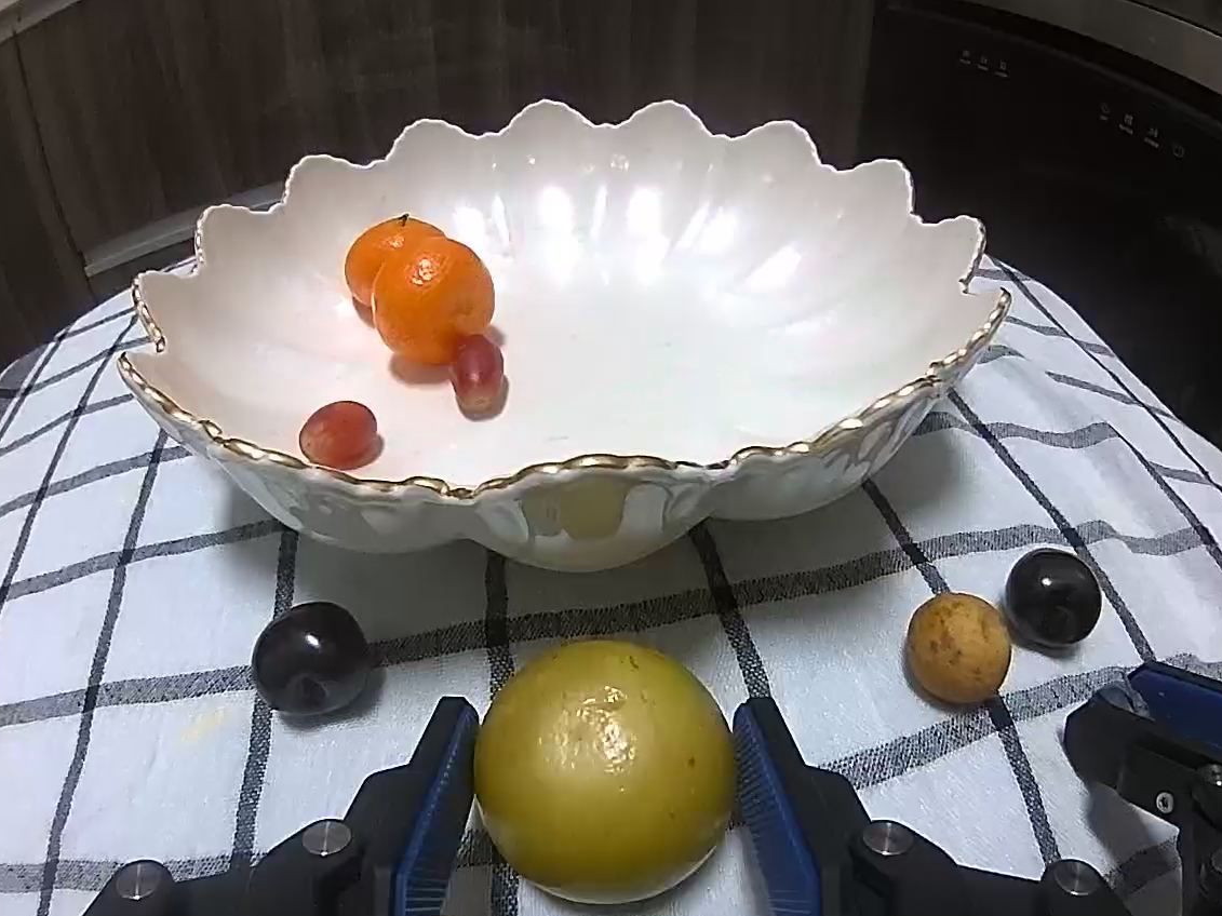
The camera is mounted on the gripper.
Q: If a vertical line swept across the image from right to left, which would it hit last: the small tan fruit located at (957,640) or the yellow-green round fruit located at (603,752)?
A: The yellow-green round fruit.
Q: If the small tan fruit located at (957,640) and the yellow-green round fruit located at (603,752) traded places, would the small tan fruit located at (957,640) end up to the left or right of the yellow-green round fruit located at (603,752)?
A: Left.
